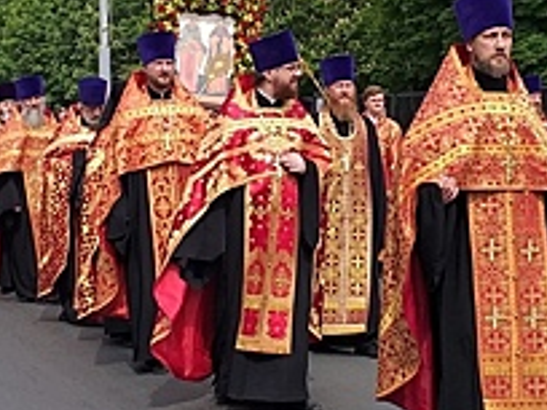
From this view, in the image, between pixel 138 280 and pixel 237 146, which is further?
pixel 138 280

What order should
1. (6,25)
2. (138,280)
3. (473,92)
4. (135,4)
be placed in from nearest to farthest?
(473,92) → (138,280) → (135,4) → (6,25)

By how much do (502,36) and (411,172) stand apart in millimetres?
672

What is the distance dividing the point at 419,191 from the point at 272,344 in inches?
88.1

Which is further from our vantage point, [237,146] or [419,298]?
[237,146]

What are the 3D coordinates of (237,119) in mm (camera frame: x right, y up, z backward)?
(-195, 466, -8810)

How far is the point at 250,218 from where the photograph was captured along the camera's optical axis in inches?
343

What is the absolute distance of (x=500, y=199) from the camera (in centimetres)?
647

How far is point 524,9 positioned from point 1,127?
20329 mm

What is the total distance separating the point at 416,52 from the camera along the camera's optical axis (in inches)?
1534

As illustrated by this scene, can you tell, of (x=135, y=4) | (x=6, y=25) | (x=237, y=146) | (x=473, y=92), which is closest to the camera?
(x=473, y=92)

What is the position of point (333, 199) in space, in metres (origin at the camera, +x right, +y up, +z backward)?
(0.39, 0.04, -10.39)

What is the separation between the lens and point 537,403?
20.7 feet

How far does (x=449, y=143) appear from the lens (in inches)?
257

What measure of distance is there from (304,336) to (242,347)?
33cm

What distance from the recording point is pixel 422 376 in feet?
21.9

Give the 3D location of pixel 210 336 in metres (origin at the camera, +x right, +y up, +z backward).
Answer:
(-0.35, -0.74, -9.24)

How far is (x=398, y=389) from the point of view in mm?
6742

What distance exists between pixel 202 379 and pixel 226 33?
16323 mm

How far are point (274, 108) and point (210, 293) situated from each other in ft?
3.80

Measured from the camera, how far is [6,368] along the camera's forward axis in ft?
34.6

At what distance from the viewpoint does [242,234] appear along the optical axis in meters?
8.76

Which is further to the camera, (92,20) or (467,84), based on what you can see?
(92,20)
